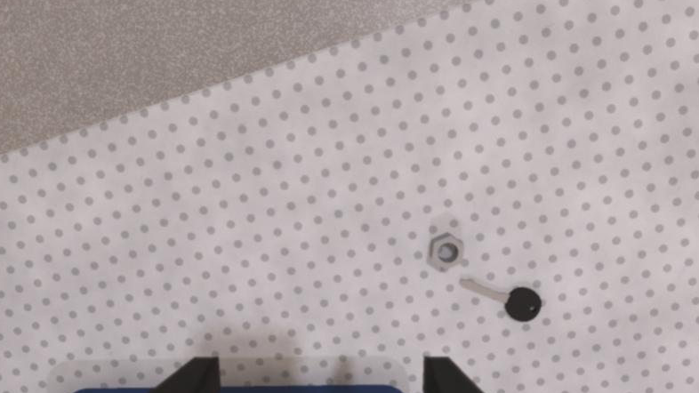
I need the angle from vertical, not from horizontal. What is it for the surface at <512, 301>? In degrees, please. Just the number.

89

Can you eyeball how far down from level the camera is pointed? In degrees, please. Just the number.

81

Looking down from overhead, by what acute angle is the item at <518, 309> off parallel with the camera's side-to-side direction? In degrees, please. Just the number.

31

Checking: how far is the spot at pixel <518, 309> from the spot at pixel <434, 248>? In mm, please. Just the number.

72

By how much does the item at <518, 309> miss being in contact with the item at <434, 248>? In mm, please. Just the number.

13

